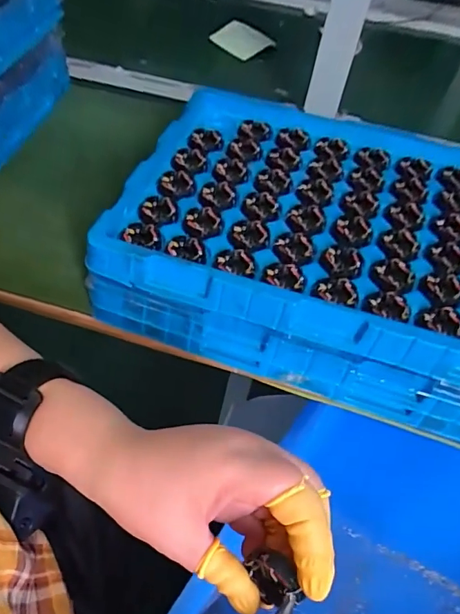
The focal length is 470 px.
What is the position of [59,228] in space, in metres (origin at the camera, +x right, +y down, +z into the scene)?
(-0.177, -0.068, 0.496)

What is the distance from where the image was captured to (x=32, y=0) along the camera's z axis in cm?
59.4

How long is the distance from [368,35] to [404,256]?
86.1cm

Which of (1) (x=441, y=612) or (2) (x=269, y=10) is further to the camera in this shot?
(2) (x=269, y=10)

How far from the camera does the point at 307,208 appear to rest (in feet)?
1.457

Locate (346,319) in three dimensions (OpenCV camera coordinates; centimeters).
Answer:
(7.6, 1.7, 34.4)

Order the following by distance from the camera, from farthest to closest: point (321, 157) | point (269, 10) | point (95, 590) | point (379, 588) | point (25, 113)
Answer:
point (269, 10) > point (379, 588) > point (25, 113) > point (321, 157) > point (95, 590)

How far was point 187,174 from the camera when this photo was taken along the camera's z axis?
462mm

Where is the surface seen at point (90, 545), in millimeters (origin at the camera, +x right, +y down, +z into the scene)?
(-121, 208, 353)

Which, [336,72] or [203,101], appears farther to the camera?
[336,72]

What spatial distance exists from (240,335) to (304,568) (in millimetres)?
206

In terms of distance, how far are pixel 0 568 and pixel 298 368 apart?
25.5 cm

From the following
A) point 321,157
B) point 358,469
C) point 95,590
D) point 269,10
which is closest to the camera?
point 95,590

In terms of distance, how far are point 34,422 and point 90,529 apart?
0.640ft

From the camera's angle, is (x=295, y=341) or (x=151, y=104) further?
(x=151, y=104)

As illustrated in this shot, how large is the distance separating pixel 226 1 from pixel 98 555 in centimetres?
107.5

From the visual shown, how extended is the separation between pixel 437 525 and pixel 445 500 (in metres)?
0.045

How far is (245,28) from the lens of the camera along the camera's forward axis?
36.68 inches

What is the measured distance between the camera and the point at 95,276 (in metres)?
0.374

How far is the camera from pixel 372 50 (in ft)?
3.837

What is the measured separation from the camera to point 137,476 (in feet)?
0.652

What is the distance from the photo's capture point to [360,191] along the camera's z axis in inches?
18.63

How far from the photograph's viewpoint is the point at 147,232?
0.393 meters
